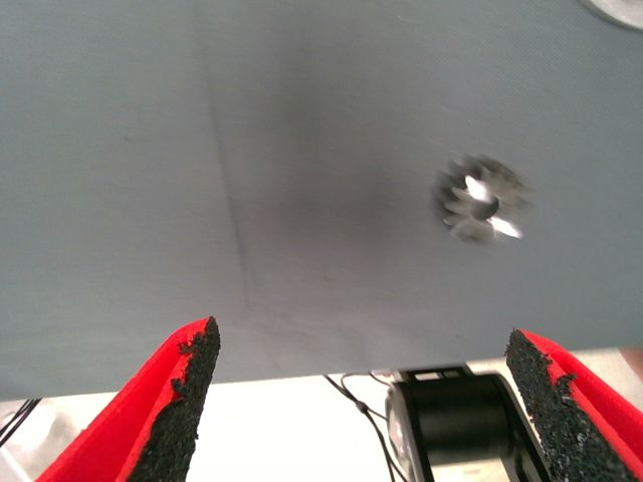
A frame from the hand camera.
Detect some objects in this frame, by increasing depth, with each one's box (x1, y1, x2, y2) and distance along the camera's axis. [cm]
- silver metal gear: [440, 156, 527, 243]; 21.4 cm
- black cable: [324, 374, 408, 482]; 73.6 cm

